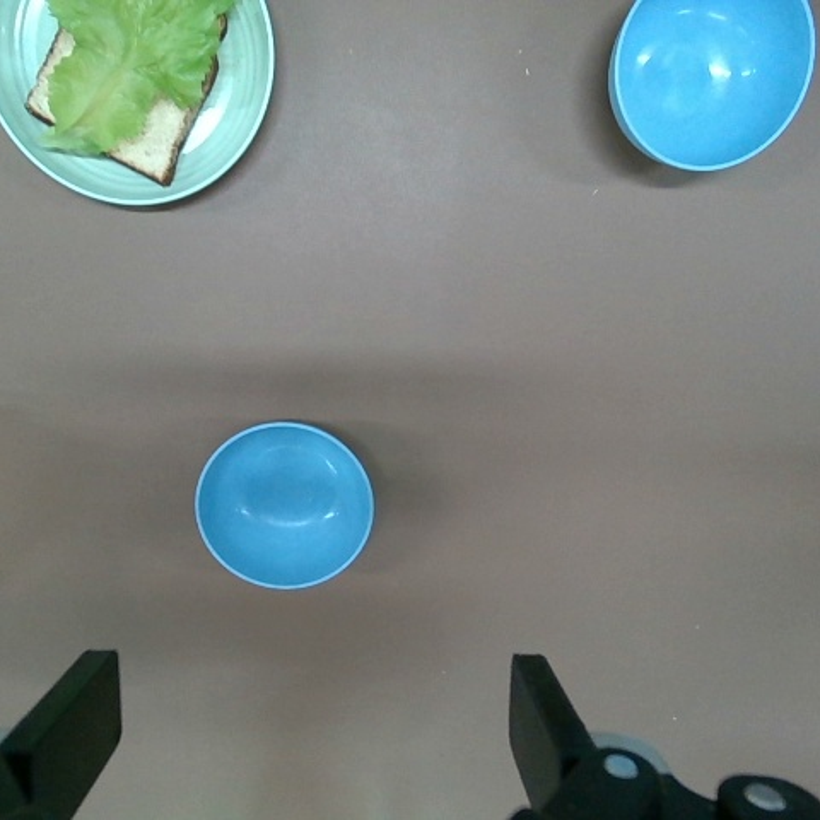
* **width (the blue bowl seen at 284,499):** 134 mm
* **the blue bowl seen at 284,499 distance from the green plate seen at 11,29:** 384 mm
